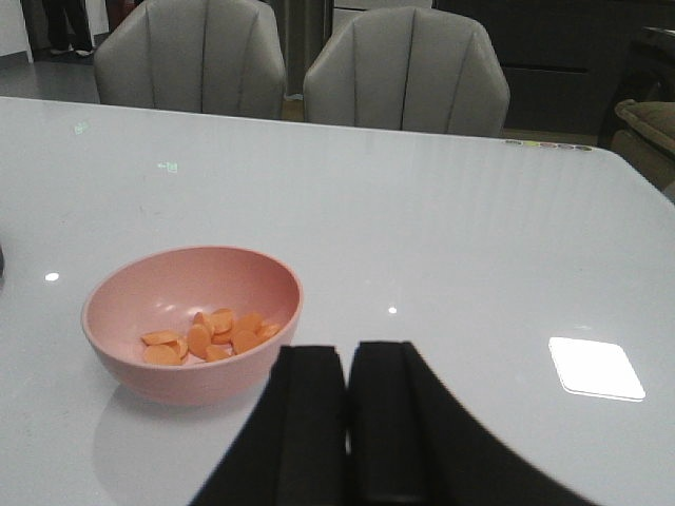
am i right that point <550, 336> is further from camera than point <326, 77>
Answer yes or no.
no

What is the depth value of the ham at <212, 335>? [cm]
36.8

Point <212, 450> is how far from the bowl at <191, 328>? [cm]
9.6

camera distance: the bowl at <191, 328> less than point <212, 450>? Answer yes or no.
no

What depth would a depth sensor at the camera report for point <167, 415>? [cm]
32.1

distance camera point <484, 488>
[cm]
6.8

How far back from the lens is point <504, 181>? [cm]
70.2

Distance of point <251, 327> from the lens? [cm]
36.8

